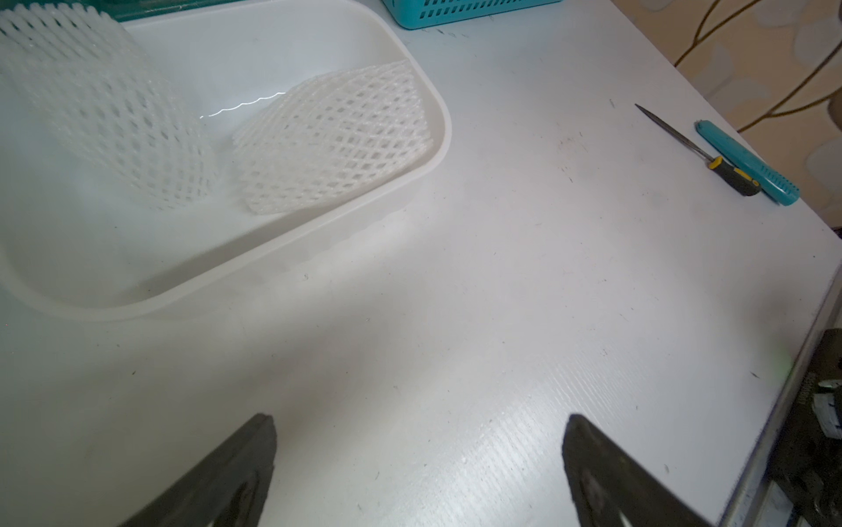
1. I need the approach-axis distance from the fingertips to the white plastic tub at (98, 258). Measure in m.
approx. 0.105 m
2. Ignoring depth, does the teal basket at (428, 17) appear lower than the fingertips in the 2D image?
no
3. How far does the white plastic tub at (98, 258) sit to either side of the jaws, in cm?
20.4 cm left
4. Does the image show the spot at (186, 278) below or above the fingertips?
above
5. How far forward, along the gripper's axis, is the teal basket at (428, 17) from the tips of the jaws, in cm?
approx. 33.0 cm
